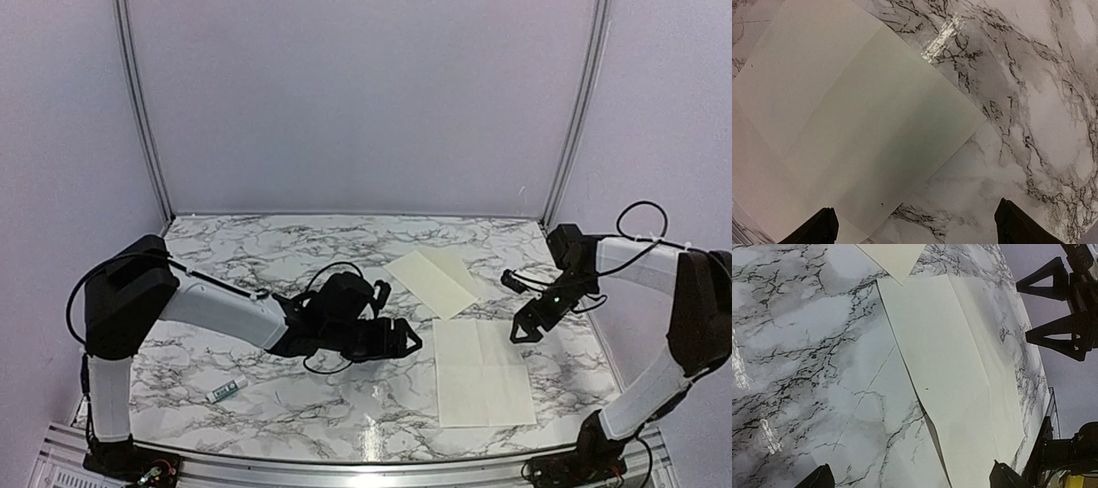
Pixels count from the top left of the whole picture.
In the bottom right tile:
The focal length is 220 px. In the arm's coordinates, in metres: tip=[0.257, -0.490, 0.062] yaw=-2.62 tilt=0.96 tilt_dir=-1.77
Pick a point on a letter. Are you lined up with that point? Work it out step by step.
Letter: at (959, 366)
Going straight down, the gripper lands at: (858, 462)
Offset right in the picture ≈ 0.109 m
Offset up in the picture ≈ 0.077 m
Picture right, in the arm's axes = (cos(yaw), sin(yaw)) = (cos(-2.62), sin(-2.62)) = (-0.867, -0.498)
Picture up, in the arm's axes = (-sin(yaw), cos(yaw)) = (0.498, -0.867)
Move = offset right · picture right + offset up · picture up = 0.109 · (-0.867, -0.498) + 0.077 · (0.498, -0.867) = (-0.056, -0.121) m
New position = tip + move = (0.257, -0.490) + (-0.056, -0.121) = (0.201, -0.611) m
Length of the move = √((-0.056)² + (-0.121)²) = 0.133 m
Lined up (within 0.02 m)? 0.133 ≥ 0.02, so no
